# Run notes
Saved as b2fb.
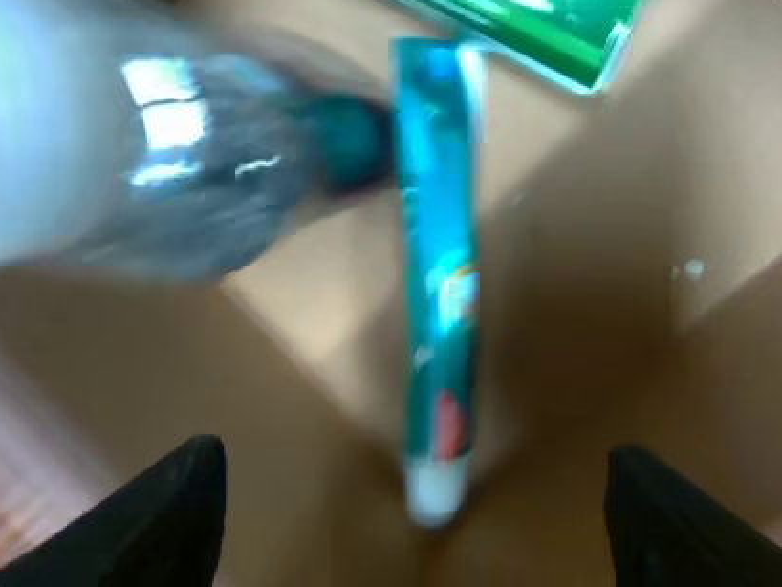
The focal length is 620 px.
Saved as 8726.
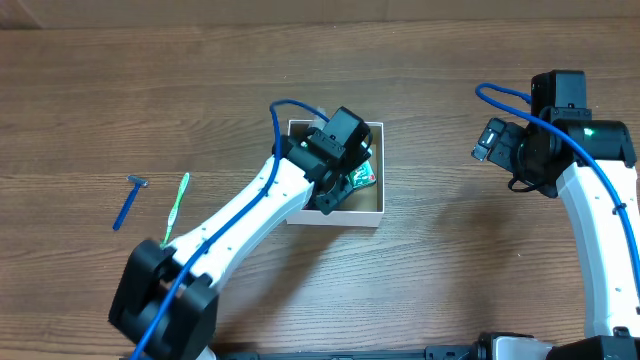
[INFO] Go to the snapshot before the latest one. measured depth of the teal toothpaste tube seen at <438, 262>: 17 cm
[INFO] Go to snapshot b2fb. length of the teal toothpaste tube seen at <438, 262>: 15 cm
